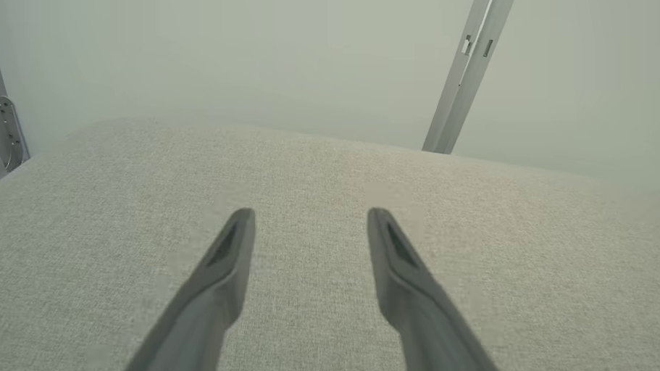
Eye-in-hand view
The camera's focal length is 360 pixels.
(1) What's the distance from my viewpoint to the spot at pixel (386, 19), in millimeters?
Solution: 708
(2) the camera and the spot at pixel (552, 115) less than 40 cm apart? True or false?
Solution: false
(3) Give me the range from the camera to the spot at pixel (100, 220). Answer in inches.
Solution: 11.2
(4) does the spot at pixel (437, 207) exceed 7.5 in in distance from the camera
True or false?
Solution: true
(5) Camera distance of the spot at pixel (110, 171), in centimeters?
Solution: 34.9
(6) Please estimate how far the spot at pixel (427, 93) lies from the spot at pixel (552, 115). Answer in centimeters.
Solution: 28.7
